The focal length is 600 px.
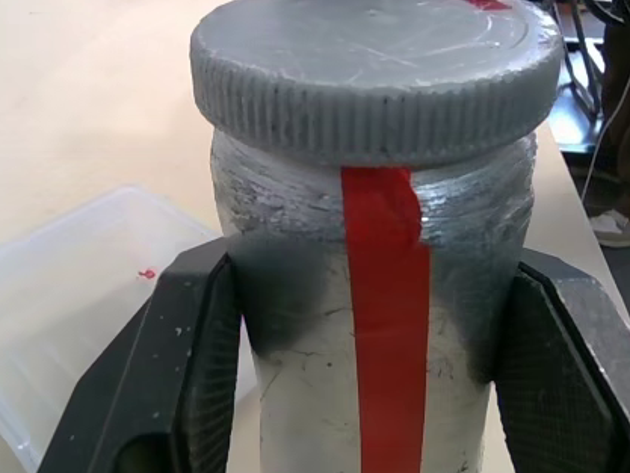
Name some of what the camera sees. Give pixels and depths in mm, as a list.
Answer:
- ribbed lid (378, 65): 65 mm
- jar (378, 354): 76 mm

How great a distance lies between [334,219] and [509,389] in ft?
0.128

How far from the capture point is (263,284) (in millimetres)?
78

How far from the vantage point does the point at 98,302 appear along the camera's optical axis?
0.285 meters

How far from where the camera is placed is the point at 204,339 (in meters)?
0.071

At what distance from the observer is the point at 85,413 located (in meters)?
0.064

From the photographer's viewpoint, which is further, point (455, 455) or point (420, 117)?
point (455, 455)

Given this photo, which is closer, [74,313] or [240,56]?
[240,56]

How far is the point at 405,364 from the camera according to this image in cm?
7.7

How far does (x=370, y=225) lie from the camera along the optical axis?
67 millimetres

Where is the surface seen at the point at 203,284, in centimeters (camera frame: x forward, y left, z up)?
(7.8, 1.4, -0.6)

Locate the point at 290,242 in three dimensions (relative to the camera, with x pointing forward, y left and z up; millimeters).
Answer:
(72, 3, -1)

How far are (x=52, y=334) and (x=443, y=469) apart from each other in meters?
0.226

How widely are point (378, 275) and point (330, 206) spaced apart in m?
0.010

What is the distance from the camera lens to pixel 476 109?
0.202ft

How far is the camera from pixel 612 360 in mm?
64

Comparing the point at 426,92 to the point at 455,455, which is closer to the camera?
the point at 426,92
